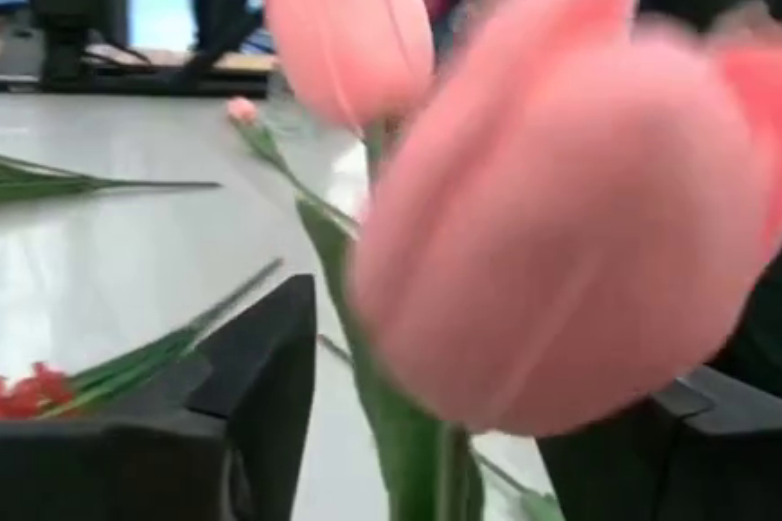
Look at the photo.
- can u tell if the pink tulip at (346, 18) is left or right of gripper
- Going by the photo, left.
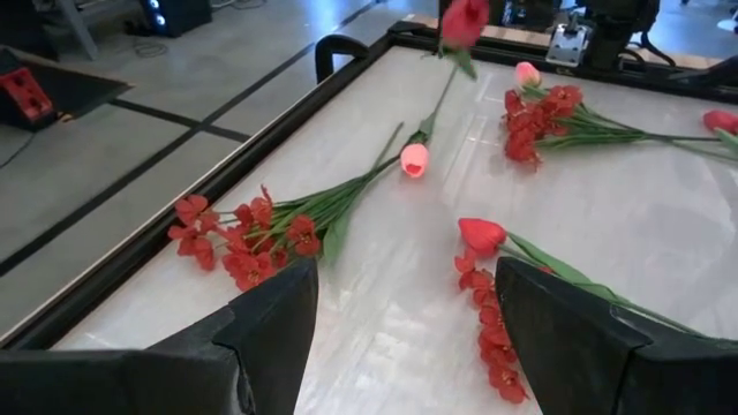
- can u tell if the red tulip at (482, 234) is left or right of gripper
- Going by the photo, right.
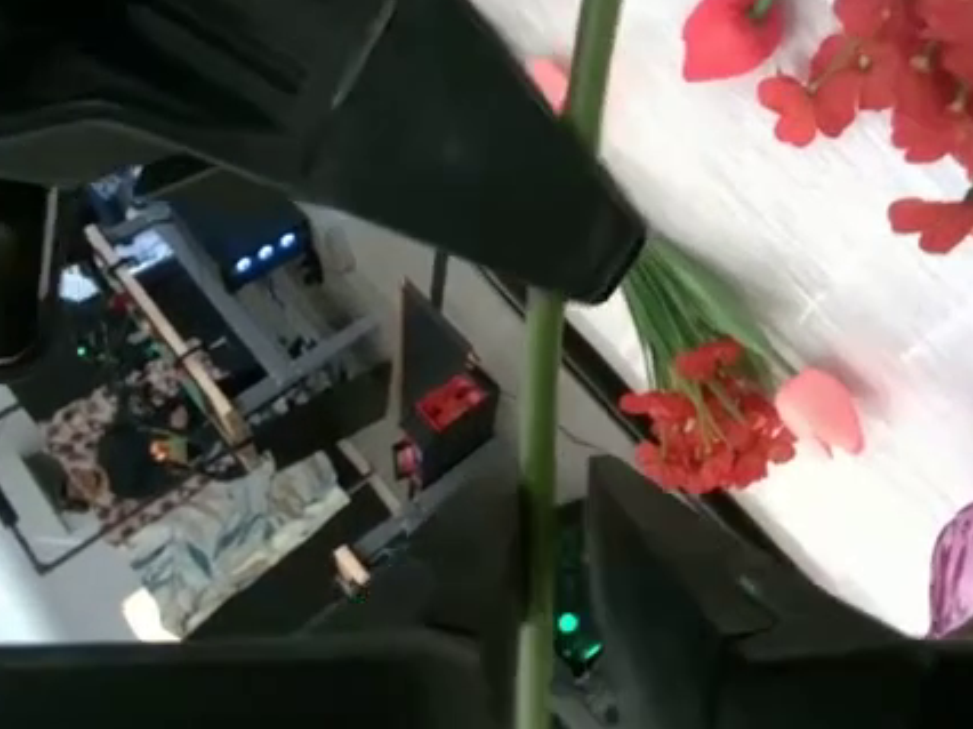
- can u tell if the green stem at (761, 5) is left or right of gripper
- Going by the photo, right.
